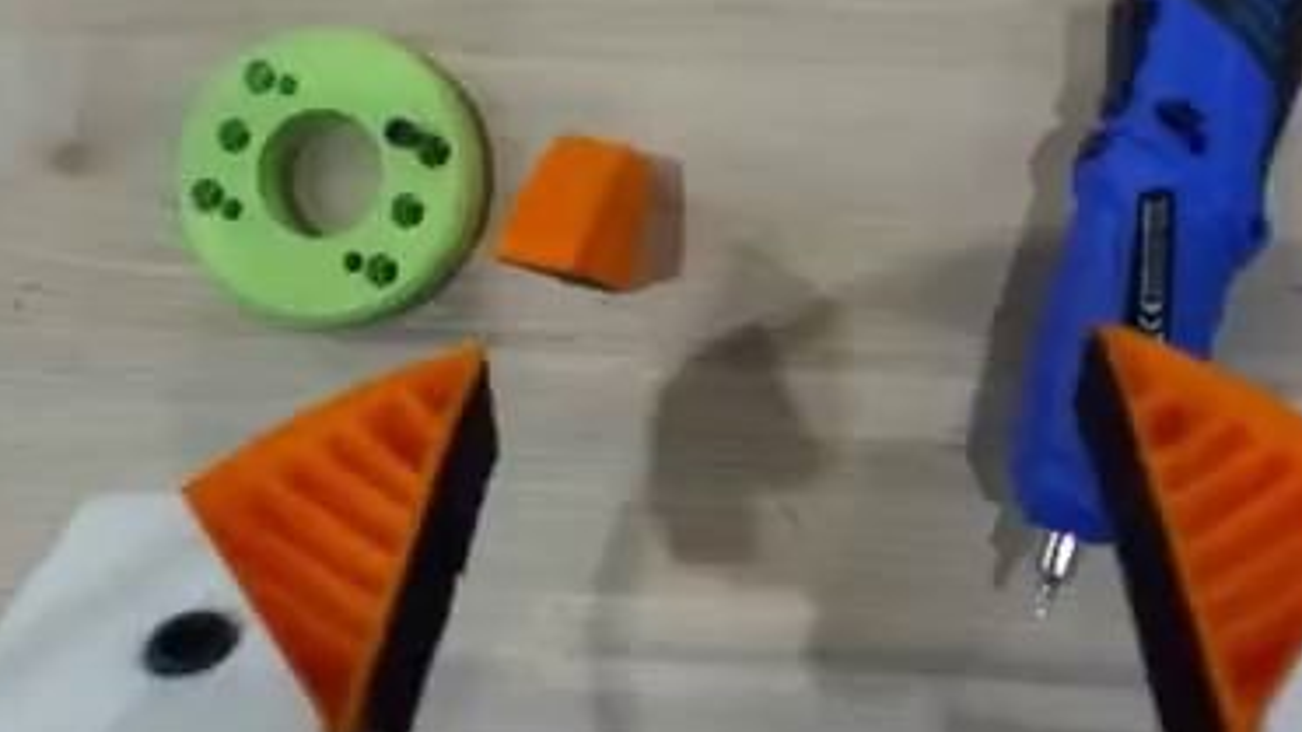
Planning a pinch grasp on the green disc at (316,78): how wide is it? Close to 91 mm.
